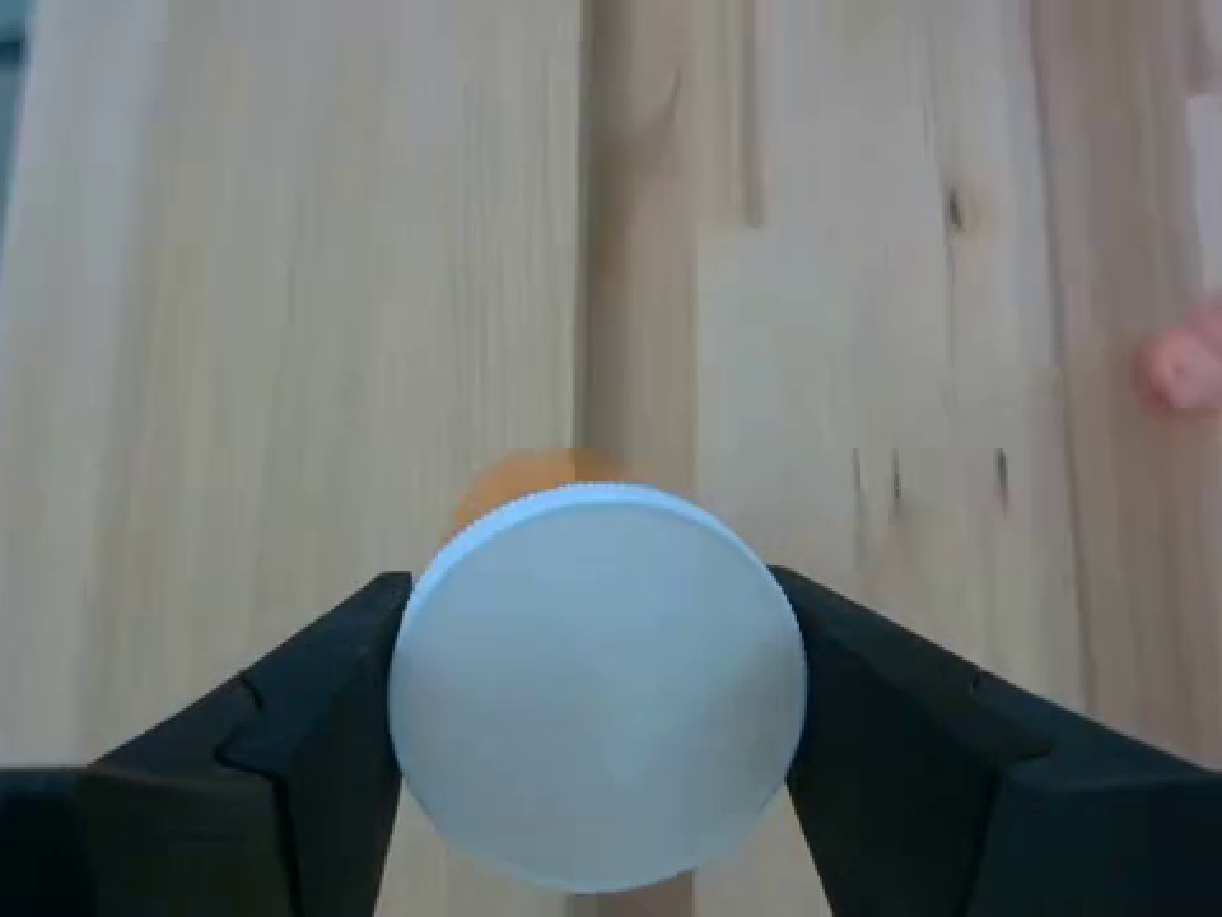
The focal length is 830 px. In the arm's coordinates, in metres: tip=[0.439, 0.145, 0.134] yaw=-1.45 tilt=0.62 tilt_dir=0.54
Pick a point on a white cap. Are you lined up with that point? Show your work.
White cap: pixel (599, 686)
Where the gripper would land, going straight down: (578, 610)
Error right in the picture: about 0.006 m
Error up in the picture: about -0.009 m
Picture right, in the arm's axes = (cos(yaw), sin(yaw)) = (cos(-1.45), sin(-1.45)) = (0.121, -0.993)
Picture up, in the arm's axes = (-sin(yaw), cos(yaw)) = (0.993, 0.121)
Move = error right * picture right + error up * picture up = 0.006 * (0.121, -0.993) + (-0.009) * (0.993, 0.121) = (-0.008, -0.007) m
Goal = tip + move = (0.439, 0.145) + (-0.008, -0.007) = (0.431, 0.138) m
Distance to move = sqrt((-0.008)^2 + (-0.007)^2) = 0.011 m
Lined up (within 0.02 m)? 0.011 < 0.02, so yes
